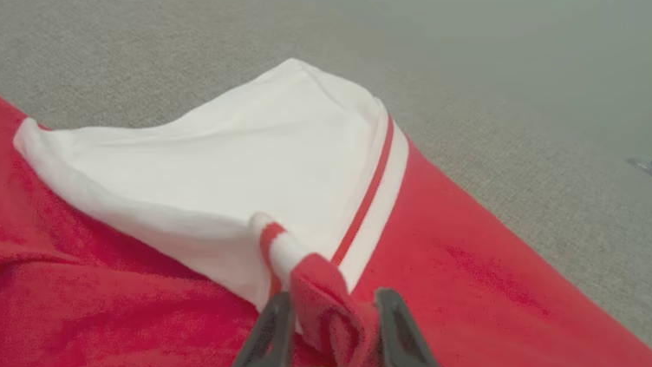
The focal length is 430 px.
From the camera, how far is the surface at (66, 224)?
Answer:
About 0.14 m from the camera.
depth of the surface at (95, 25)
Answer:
Estimated at 0.31 m.
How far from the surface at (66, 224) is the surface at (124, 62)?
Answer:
About 0.17 m.
